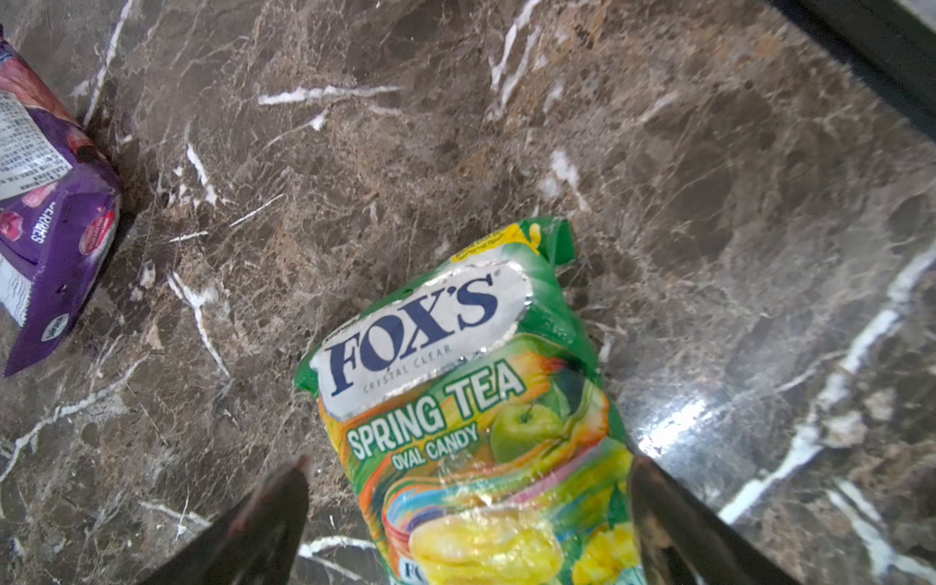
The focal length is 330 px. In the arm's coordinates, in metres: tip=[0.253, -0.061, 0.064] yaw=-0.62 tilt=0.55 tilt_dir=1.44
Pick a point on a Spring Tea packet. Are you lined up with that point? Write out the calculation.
Spring Tea packet: pixel (469, 415)
Going straight down, the gripper lands at: (471, 461)
Error right in the image ≈ -0.001 m
Error up in the image ≈ 0.014 m
Image right, in the arm's axes = (cos(yaw), sin(yaw)) = (cos(-0.62), sin(-0.62)) = (0.814, -0.581)
Image up, in the arm's axes = (-sin(yaw), cos(yaw)) = (0.581, 0.814)
Move = error right × image right + error up × image up = -0.001 × (0.814, -0.581) + 0.014 × (0.581, 0.814) = (0.007, 0.012) m
New position = tip + move = (0.253, -0.061) + (0.007, 0.012) = (0.260, -0.049) m
Length of the move = √(0.007² + 0.012²) = 0.014 m
Lined up (within 0.02 m)? 0.014 < 0.02, so yes
